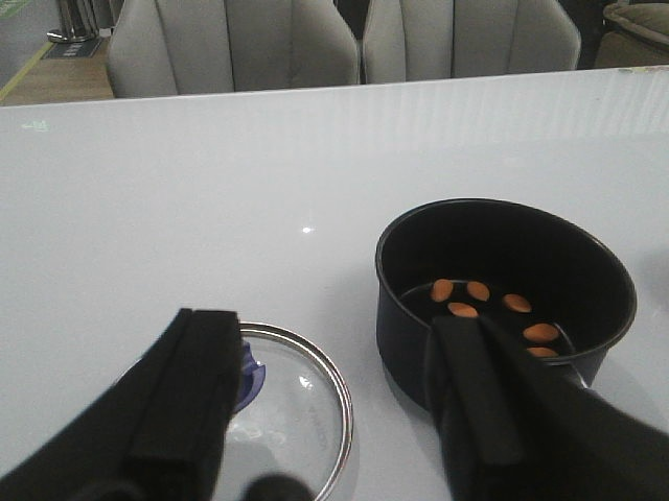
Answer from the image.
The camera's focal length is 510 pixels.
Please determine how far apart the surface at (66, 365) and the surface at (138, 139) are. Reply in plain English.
Best guess: 386 mm.
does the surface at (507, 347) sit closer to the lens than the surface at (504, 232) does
Yes
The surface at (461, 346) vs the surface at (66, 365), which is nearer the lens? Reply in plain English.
It looks like the surface at (461, 346) is nearer.
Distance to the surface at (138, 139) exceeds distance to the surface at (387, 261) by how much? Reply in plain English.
Around 305 mm deeper.
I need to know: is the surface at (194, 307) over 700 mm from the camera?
No
